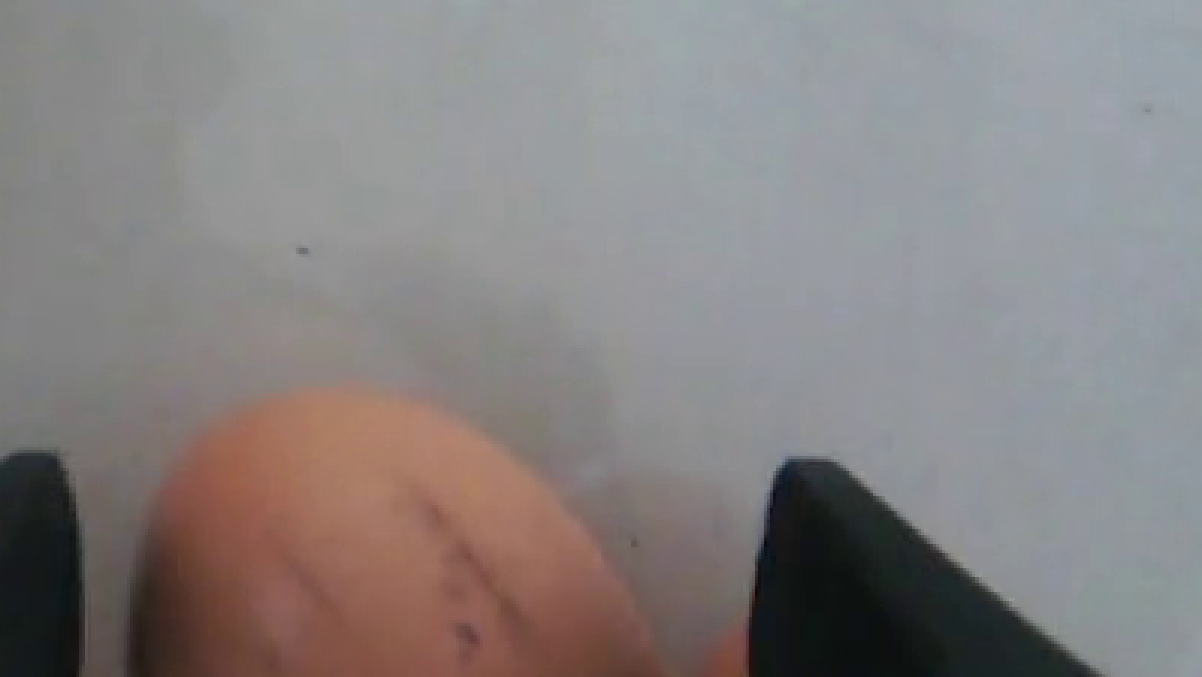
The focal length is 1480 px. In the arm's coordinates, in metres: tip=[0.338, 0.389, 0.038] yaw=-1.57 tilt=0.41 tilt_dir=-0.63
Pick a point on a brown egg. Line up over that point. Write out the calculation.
Brown egg: at (394, 666)
Spot straight below the gripper: (426, 564)
Gap right in the image ~ -0.005 m
Gap up in the image ~ -0.004 m
Image right, in the arm's axes = (cos(yaw), sin(yaw)) = (cos(-1.57), sin(-1.57)) = (0.001, -1.000)
Image up, in the arm's axes = (-sin(yaw), cos(yaw)) = (1.000, 0.001)
Move = gap right * image right + gap up * image up = -0.005 * (0.001, -1.000) + (-0.004) * (1.000, 0.001) = (-0.004, 0.005) m
Target = tip + move = (0.338, 0.389) + (-0.004, 0.005) = (0.334, 0.394) m
Length of the move = sqrt((-0.004)**2 + 0.005**2) = 0.006 m
Lined up before moving (within 0.02 m)? 0.006 < 0.02, so yes
